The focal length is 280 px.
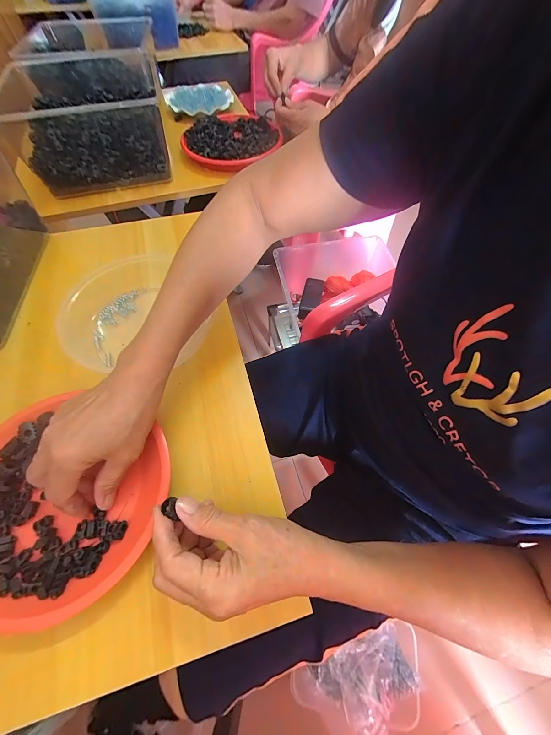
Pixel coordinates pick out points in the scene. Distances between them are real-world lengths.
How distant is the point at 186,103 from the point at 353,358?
0.875m

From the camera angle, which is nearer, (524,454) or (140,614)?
(524,454)

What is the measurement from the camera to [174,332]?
0.262 meters

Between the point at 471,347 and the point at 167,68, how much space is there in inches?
63.35

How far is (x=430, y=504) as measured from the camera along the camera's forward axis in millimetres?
344

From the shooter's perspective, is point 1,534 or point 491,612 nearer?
point 491,612

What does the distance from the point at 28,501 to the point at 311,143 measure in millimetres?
427

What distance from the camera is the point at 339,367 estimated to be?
1.486 feet

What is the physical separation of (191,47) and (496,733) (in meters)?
2.217

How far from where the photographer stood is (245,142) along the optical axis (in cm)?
63.3

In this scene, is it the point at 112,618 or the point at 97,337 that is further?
the point at 97,337

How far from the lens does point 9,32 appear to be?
4.495 ft

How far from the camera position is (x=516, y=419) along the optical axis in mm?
186

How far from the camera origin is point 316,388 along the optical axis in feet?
1.526

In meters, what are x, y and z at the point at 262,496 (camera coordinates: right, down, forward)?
(-0.013, 0.129, 0.284)

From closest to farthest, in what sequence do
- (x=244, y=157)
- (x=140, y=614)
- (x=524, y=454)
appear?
1. (x=524, y=454)
2. (x=140, y=614)
3. (x=244, y=157)

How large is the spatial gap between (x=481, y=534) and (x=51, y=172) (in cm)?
92.7

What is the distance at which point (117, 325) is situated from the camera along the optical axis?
384 millimetres

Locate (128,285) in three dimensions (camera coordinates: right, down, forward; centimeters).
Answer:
(-21.3, -11.8, 41.0)

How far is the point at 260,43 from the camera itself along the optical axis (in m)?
1.088

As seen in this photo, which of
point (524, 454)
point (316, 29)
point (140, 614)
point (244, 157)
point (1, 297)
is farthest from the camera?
point (316, 29)

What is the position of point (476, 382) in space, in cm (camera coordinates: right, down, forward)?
(15.0, 1.1, 21.2)

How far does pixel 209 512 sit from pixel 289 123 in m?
0.786
